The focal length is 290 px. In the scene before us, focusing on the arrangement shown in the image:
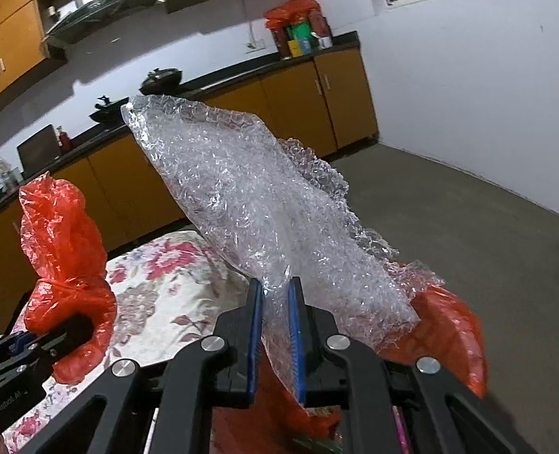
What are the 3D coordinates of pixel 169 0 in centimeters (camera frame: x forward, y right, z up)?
(141.8, -74.5, 151.5)

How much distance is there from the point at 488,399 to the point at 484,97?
1.237 metres

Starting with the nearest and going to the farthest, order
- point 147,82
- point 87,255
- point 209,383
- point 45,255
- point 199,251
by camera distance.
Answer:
point 209,383 → point 45,255 → point 87,255 → point 199,251 → point 147,82

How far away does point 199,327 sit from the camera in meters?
0.370

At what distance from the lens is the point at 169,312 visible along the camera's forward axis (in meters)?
0.400

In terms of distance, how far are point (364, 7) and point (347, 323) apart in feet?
6.500

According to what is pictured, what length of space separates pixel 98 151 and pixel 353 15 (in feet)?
6.153

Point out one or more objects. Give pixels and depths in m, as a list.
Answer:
- red basket [456, 332]: 0.249 m

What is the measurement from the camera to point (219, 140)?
0.152 m

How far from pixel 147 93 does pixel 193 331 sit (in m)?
1.782

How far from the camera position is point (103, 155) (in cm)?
148.8

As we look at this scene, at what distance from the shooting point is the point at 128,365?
67 millimetres

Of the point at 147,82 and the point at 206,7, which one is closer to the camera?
the point at 147,82

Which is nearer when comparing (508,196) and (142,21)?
(508,196)

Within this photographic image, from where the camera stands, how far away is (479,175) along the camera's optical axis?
4.200 feet

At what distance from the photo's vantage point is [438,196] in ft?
4.235

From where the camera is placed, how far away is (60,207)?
160 millimetres

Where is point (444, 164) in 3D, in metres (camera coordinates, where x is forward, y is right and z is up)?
(1.512, 0.987, 0.360)
